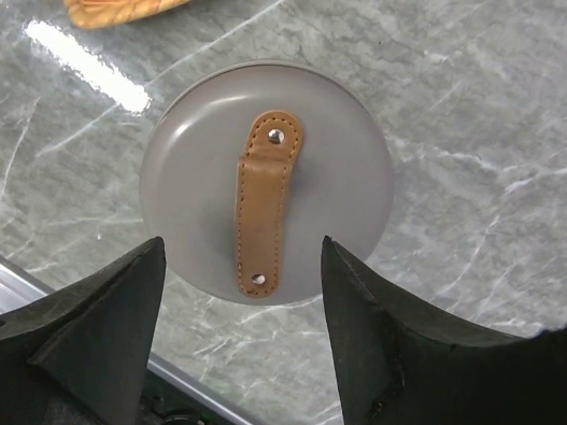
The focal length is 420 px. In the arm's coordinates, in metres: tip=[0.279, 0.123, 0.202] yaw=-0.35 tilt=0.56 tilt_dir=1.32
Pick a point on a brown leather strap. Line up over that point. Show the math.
Brown leather strap: pixel (274, 139)
Where the gripper would land: (245, 228)
Offset right in the picture ~ 0.011 m
Offset up in the picture ~ 0.035 m
Picture right, in the arm's axes = (cos(yaw), sin(yaw)) = (cos(-0.35), sin(-0.35)) = (0.939, -0.343)
Picture up, in the arm's axes = (-sin(yaw), cos(yaw)) = (0.343, 0.939)
Move = offset right * picture right + offset up * picture up = 0.011 * (0.939, -0.343) + 0.035 * (0.343, 0.939) = (0.022, 0.029) m
Target = tip + move = (0.279, 0.123) + (0.022, 0.029) = (0.301, 0.152) m
Length of the move = sqrt(0.022**2 + 0.029**2) = 0.036 m
Lined up before moving (within 0.02 m)? 0.036 >= 0.02, so no
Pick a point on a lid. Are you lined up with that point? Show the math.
Lid: pixel (335, 189)
Where the gripper would land: (245, 228)
Offset right in the picture ~ 0.035 m
Offset up in the picture ~ 0.014 m
Picture right, in the arm's axes = (cos(yaw), sin(yaw)) = (cos(-0.35), sin(-0.35)) = (0.939, -0.343)
Picture up, in the arm's axes = (-sin(yaw), cos(yaw)) = (0.343, 0.939)
Move = offset right * picture right + offset up * picture up = 0.035 * (0.939, -0.343) + 0.014 * (0.343, 0.939) = (0.038, 0.001) m
Target = tip + move = (0.279, 0.123) + (0.038, 0.001) = (0.317, 0.124) m
Length of the move = sqrt(0.038**2 + 0.001**2) = 0.038 m
Lined up (within 0.02 m)? 0.038 >= 0.02, so no
